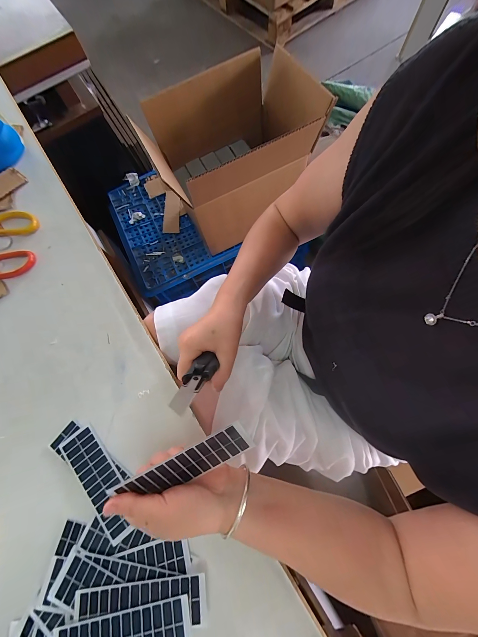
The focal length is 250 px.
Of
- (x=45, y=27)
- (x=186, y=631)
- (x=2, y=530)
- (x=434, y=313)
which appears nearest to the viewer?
(x=434, y=313)

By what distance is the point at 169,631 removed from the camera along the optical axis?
251 mm

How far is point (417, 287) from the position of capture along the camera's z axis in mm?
197

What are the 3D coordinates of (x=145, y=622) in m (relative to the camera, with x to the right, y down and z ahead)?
(-0.095, 0.308, 0.252)

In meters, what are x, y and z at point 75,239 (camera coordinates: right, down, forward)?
(-0.272, -0.131, 0.413)

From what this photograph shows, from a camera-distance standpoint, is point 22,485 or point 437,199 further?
point 22,485

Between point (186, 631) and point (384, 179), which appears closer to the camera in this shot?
point (384, 179)

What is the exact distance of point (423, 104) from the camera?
177 mm

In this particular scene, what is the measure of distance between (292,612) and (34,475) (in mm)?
341

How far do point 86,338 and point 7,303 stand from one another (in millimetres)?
139

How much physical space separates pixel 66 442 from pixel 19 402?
0.088 m

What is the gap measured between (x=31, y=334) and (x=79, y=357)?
0.082 metres

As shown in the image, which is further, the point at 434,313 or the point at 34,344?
the point at 34,344

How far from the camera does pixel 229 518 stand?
22.0 cm

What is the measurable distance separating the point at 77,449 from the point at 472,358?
0.418m

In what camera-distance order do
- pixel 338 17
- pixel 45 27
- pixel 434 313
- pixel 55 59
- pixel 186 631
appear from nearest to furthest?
1. pixel 434 313
2. pixel 186 631
3. pixel 55 59
4. pixel 45 27
5. pixel 338 17

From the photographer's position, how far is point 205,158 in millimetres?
743

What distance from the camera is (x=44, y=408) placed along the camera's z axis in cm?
33.4

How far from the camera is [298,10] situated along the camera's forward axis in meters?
1.509

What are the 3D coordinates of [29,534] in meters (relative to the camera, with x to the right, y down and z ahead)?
(-0.251, 0.258, 0.297)

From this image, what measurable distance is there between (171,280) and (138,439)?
55.9 centimetres

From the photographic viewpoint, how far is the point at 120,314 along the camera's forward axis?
14.48 inches

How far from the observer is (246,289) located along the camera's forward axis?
0.328 m
